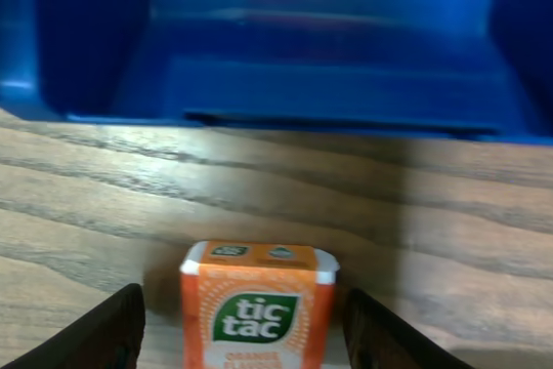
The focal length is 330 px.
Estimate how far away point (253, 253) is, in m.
0.089
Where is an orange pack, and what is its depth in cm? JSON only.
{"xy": [258, 286], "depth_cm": 8.4}
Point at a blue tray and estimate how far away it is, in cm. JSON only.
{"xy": [413, 68], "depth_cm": 7.0}
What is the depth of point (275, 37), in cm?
7.5
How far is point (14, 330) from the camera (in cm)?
10.7
